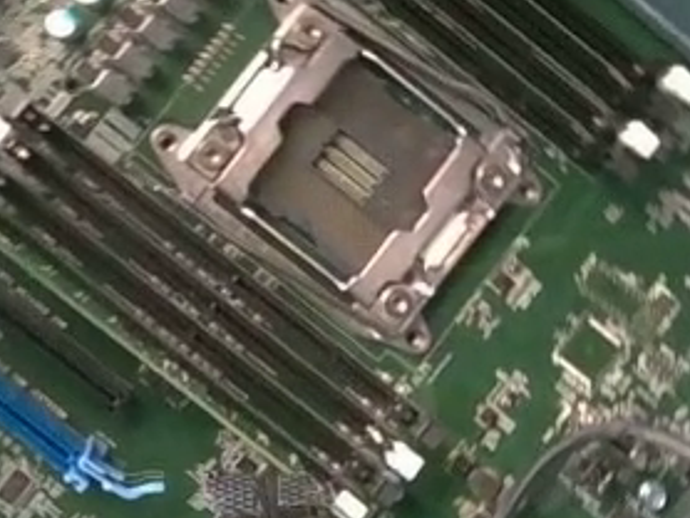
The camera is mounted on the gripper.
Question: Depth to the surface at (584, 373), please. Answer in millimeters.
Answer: Approximately 315 mm.

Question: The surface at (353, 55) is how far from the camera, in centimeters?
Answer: Approximately 28.6 cm.

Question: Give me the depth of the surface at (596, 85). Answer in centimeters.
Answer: Approximately 30.4 cm.

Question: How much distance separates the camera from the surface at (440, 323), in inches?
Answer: Approximately 12.0 in.

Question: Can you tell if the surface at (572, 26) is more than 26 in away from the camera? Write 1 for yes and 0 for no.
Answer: 0

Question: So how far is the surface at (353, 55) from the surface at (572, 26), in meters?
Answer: Approximately 0.068 m.

